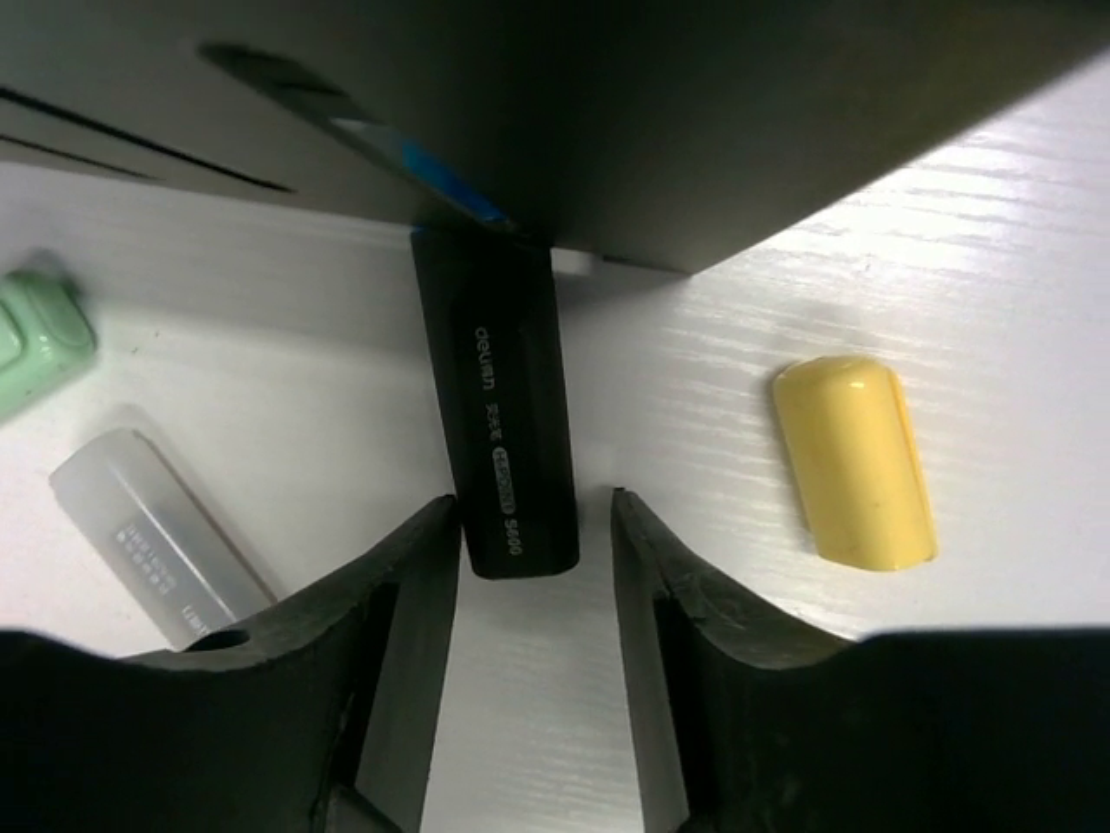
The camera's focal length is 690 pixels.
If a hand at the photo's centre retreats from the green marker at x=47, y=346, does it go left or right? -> right
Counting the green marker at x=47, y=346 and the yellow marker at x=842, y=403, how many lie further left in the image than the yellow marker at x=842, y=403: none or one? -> one
